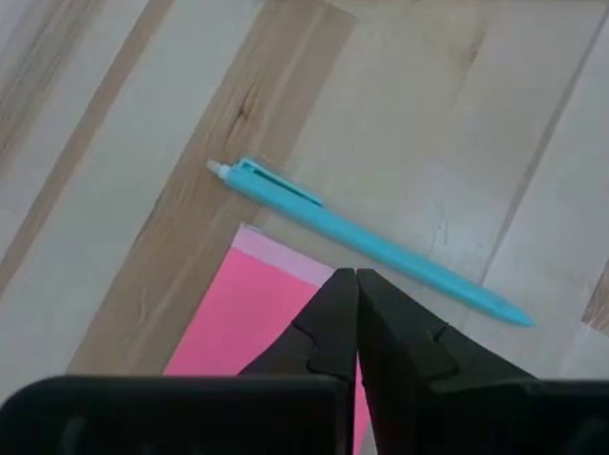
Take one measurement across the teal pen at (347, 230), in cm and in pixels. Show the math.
Physical span ≈ 13.8 cm
Opposite edges: (224, 164), (522, 325)
Apparent span = √((522 − 224)² + (325 − 164)²) = 339 px
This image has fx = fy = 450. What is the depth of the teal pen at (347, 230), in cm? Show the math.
Depth = focal length × physical span / apparent span = 450 × 13.8 / 339 = 18.3 cm
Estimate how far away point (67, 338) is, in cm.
18.0
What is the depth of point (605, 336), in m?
0.19
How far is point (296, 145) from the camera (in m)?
0.19
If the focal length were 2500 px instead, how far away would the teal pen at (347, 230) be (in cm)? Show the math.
Depth = focal length × physical span / apparent span = 2500 × 13.8 / 339 = 101.8 cm
